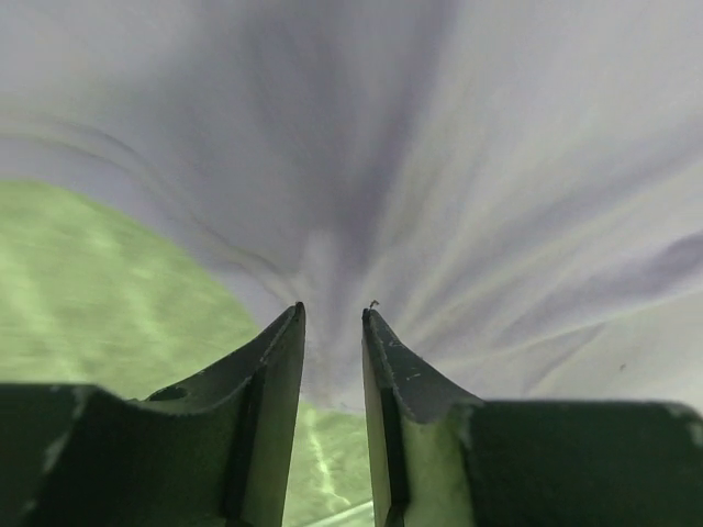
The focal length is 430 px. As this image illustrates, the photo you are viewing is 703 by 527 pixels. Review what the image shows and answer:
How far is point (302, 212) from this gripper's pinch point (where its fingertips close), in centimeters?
4.0

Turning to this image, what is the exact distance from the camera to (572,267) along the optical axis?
19.8 cm

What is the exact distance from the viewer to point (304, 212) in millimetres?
158

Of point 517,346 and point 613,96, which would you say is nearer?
point 613,96

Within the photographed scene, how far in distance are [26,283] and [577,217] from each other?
218 millimetres

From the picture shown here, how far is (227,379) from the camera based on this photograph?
0.277ft

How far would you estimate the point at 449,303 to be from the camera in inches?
7.85

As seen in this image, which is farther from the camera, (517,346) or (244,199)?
(517,346)

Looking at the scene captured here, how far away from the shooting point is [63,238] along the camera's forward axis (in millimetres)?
148

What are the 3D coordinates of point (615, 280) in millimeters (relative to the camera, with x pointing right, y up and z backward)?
(130, -7, -209)

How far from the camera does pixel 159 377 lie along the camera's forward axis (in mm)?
197

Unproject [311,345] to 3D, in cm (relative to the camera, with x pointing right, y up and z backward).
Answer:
(-1.8, -3.7, -20.1)

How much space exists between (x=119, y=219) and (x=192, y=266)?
0.100 ft

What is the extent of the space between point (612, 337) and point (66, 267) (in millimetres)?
266

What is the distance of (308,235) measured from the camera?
0.538 feet

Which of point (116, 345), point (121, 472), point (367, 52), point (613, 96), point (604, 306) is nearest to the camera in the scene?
point (121, 472)

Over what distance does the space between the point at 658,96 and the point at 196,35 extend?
6.20 inches

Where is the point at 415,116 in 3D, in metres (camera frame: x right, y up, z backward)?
(0.022, 0.050, -0.143)

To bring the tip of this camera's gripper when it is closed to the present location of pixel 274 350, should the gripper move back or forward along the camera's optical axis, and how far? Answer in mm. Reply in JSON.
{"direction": "back", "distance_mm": 48}

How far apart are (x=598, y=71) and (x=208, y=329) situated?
177mm

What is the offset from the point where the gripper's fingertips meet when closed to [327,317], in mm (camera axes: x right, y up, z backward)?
(-4, -5, -43)

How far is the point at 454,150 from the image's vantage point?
153mm

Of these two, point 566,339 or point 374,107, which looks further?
point 566,339

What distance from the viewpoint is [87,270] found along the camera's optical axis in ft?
0.517

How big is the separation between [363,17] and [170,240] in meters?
0.099

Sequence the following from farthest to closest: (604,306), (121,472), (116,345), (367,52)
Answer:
(604,306), (116,345), (367,52), (121,472)

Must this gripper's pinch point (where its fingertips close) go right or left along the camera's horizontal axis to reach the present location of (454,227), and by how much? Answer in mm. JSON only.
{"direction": "right", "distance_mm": 48}
